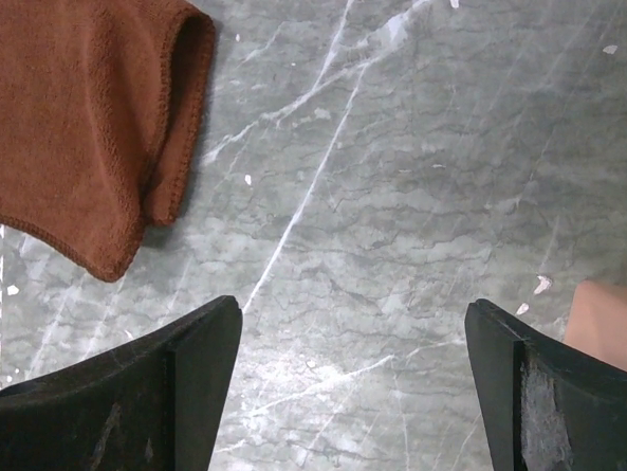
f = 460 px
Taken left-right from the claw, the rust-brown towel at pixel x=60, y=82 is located 7 inches left.
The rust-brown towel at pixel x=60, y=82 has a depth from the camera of 10 inches.
